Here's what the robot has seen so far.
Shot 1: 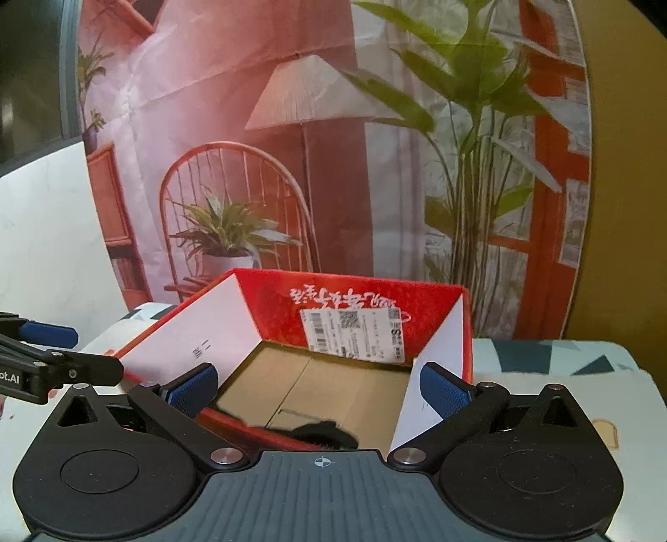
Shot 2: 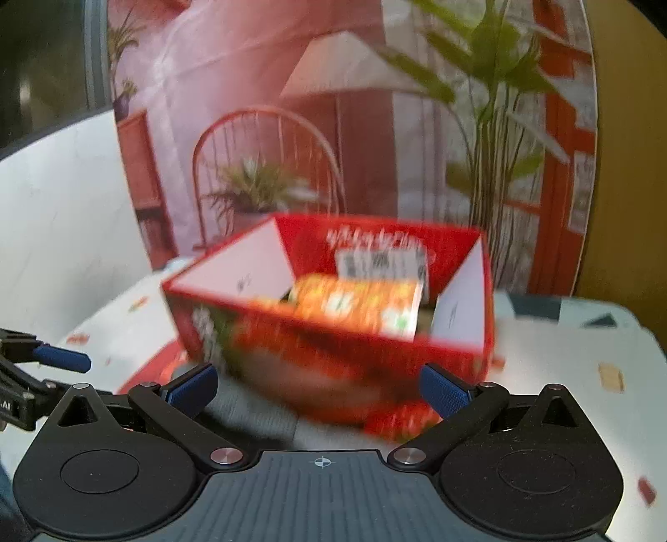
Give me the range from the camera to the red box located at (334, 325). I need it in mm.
About 209 millimetres.
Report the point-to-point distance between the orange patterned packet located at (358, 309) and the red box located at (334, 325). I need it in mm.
About 124 millimetres.
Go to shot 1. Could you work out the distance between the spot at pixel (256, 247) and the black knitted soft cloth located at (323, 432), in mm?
About 448 millimetres.
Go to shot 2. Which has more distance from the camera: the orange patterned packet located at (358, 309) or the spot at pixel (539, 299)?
The spot at pixel (539, 299).
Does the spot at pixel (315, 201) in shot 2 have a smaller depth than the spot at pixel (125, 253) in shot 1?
Yes.
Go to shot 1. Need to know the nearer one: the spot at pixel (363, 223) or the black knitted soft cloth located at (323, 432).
The black knitted soft cloth located at (323, 432).
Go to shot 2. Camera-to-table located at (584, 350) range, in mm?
About 296 millimetres.
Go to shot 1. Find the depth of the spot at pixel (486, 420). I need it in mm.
About 65 millimetres.
